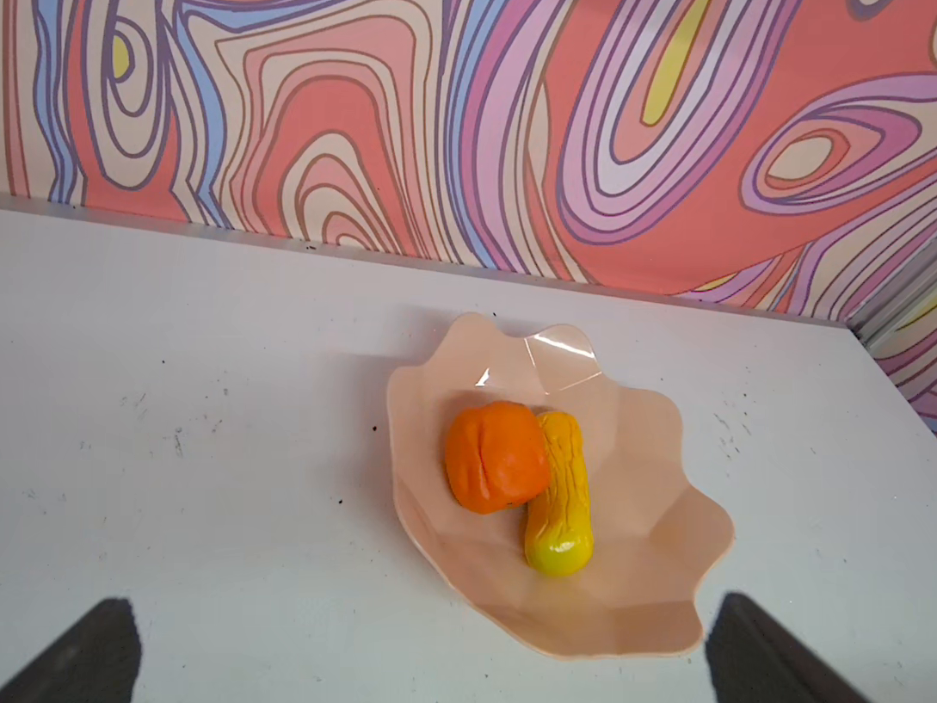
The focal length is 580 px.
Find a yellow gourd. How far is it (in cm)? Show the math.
Pixel: (560, 511)
Edge pixels: (558, 412), (558, 576)
Size in pixels = 576 - 412 = 164 px
Physical size ≈ 11.1 cm
Depth = focal length · physical size / size in pixels = 580 · 11.1 / 164 = 39.3 cm
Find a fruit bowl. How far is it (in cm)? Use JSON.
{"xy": [624, 607], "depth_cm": 37.7}
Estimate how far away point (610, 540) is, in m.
0.427
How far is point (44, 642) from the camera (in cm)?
30.9
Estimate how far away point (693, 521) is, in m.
0.413
